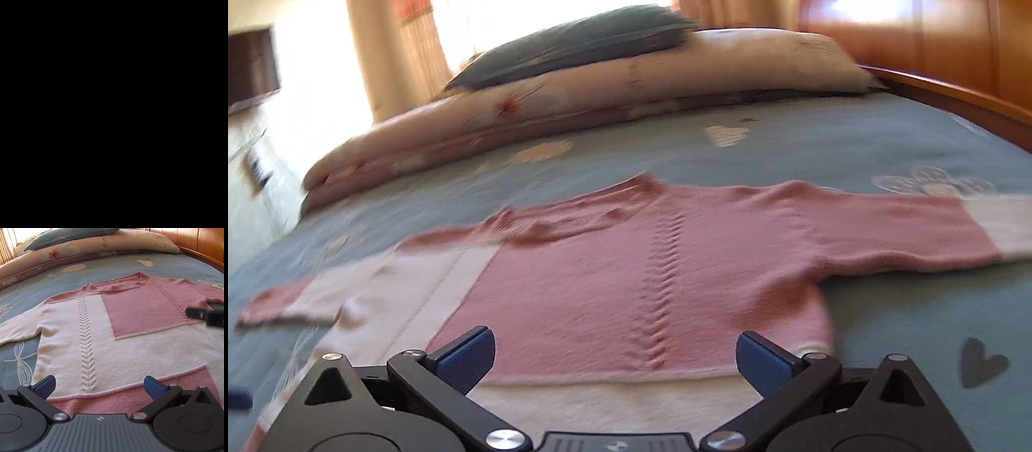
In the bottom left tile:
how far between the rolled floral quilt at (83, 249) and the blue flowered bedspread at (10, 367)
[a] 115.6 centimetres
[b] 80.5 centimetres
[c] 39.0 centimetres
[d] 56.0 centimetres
b
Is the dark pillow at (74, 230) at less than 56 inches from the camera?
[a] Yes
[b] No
a
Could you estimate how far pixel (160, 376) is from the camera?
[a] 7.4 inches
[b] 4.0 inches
a
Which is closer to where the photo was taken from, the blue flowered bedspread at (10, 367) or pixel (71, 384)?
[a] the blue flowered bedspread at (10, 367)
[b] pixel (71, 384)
b
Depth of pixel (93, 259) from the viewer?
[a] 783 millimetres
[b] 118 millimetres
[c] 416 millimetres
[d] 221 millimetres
a
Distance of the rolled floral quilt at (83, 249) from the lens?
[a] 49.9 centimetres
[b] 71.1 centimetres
b
